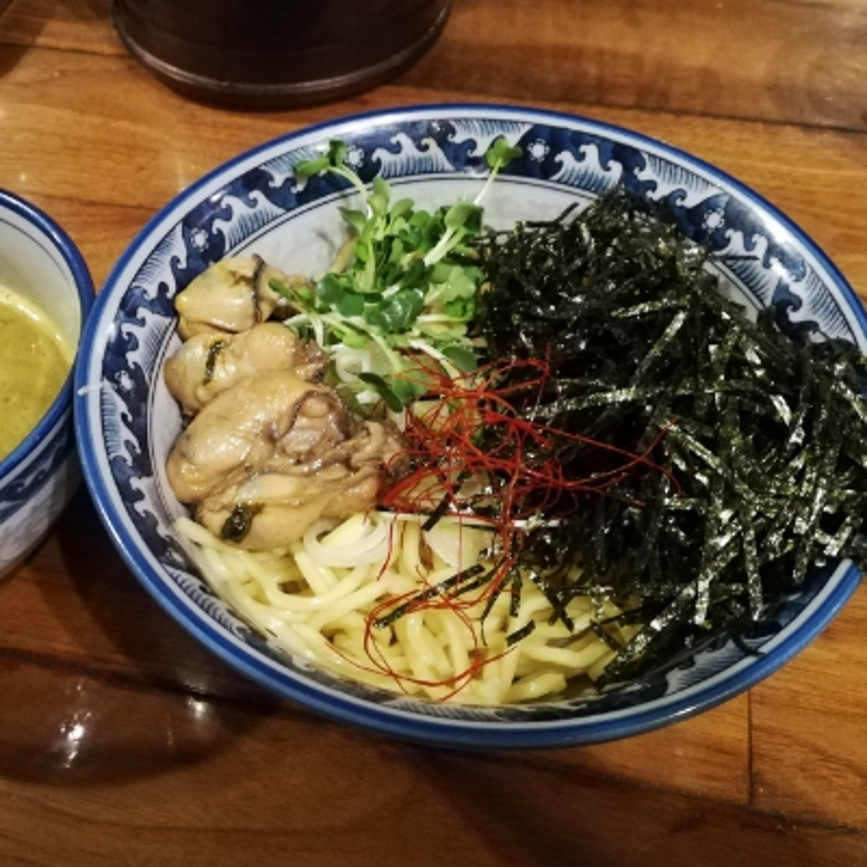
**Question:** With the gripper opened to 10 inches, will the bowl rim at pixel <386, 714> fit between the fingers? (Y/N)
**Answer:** Y

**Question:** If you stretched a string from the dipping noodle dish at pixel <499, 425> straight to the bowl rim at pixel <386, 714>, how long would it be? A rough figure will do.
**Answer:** ~4 inches

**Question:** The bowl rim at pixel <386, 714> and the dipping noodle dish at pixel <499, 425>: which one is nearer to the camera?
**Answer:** Should be the bowl rim.

